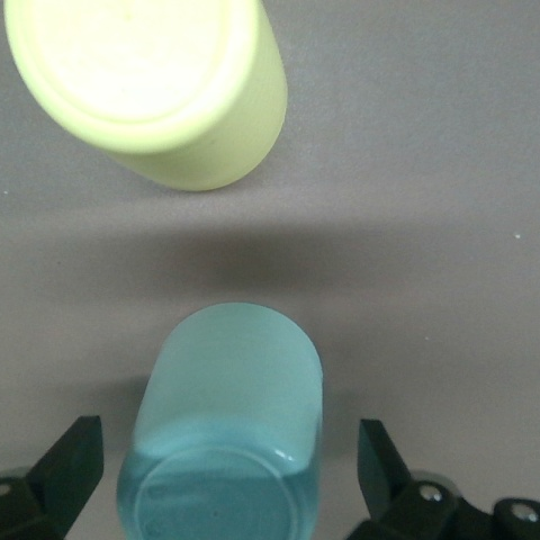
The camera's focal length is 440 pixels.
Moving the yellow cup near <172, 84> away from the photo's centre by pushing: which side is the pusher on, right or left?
Right

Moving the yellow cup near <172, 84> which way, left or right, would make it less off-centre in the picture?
Right

